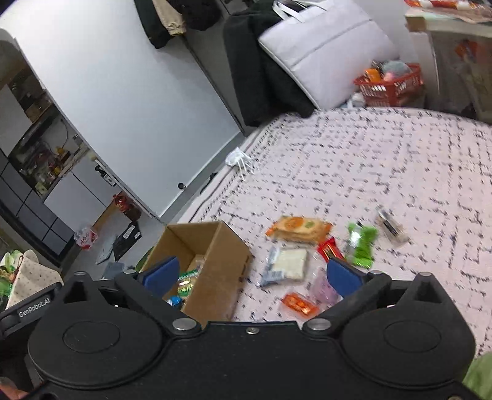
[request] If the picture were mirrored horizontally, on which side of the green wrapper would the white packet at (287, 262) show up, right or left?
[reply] right
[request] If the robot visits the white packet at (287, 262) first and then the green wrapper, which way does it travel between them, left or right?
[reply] right
